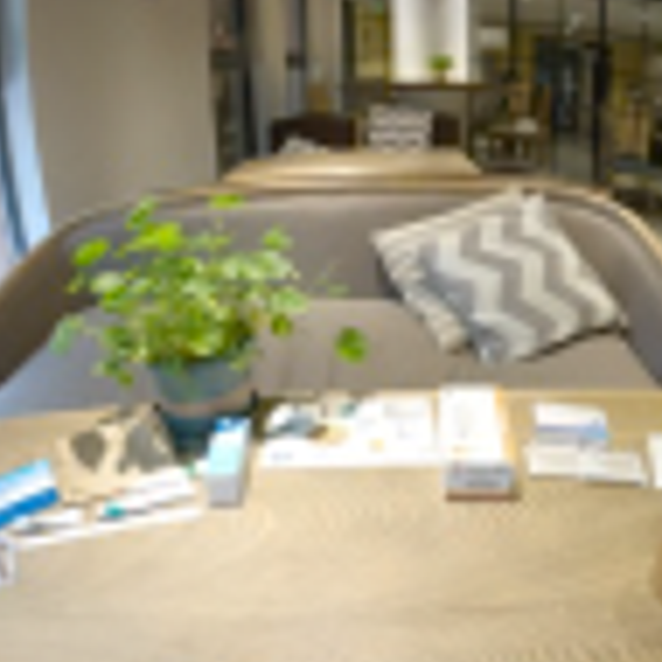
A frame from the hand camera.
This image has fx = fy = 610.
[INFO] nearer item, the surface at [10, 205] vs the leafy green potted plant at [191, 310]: the leafy green potted plant at [191, 310]
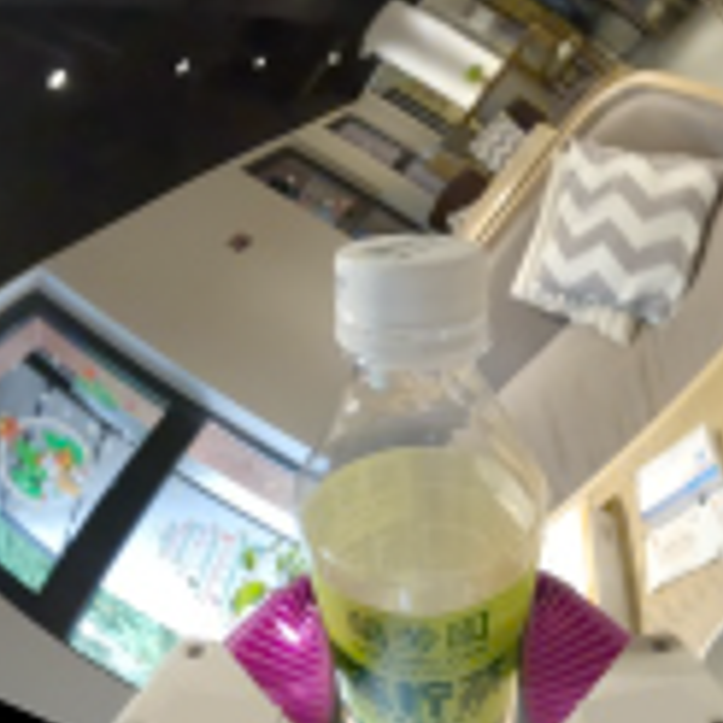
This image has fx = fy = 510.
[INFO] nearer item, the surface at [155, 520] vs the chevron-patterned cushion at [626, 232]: the chevron-patterned cushion at [626, 232]
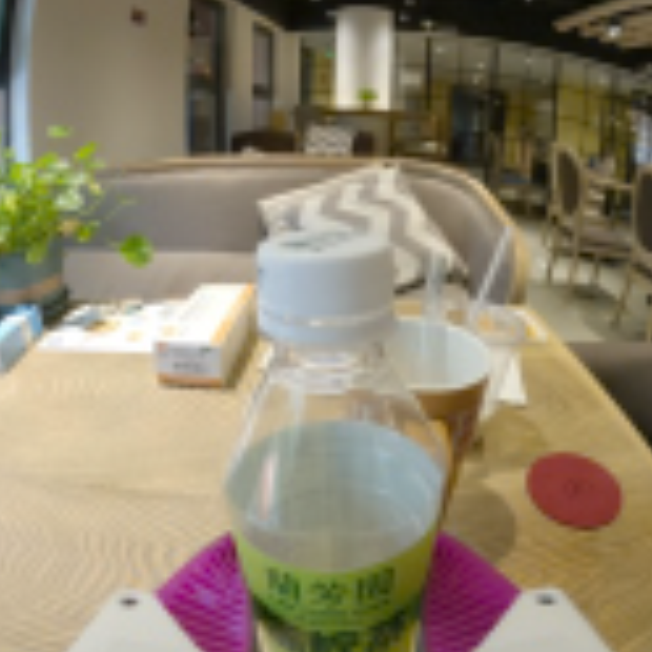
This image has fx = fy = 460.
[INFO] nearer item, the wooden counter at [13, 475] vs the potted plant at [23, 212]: the wooden counter
